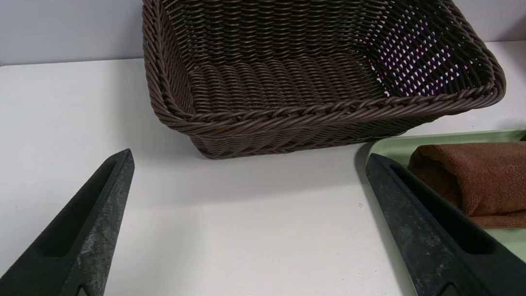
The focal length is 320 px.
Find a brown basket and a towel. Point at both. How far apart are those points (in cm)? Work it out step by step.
Brown basket: at (303, 116), depth ~ 22.9 cm
Towel: at (483, 184), depth ~ 25.1 cm
Difference across the image ~ 16.0 cm
Depth difference = 25.1 - 22.9 = 2.2 cm
Straight-line distance = sqrt(difference across the image**2 + depth difference**2) = sqrt(16.0**2 + 2.2**2) = 16.2 cm
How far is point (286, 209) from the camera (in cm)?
29.8
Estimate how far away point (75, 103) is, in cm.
36.0
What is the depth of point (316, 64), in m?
0.387
